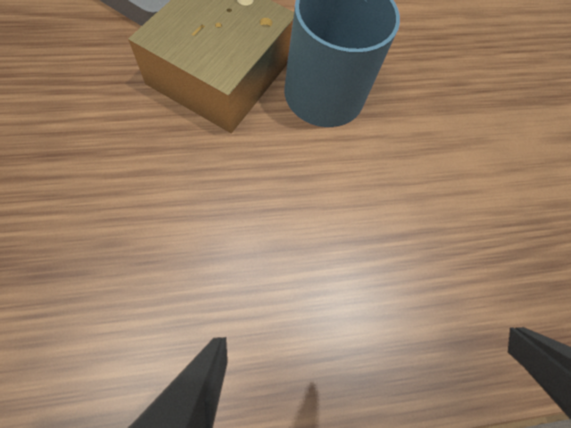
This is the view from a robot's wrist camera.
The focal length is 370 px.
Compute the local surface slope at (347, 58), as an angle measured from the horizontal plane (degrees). 90
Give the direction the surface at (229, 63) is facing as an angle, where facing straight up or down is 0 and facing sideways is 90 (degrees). 0
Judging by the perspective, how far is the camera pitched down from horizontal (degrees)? 68
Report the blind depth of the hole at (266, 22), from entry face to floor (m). 0.007
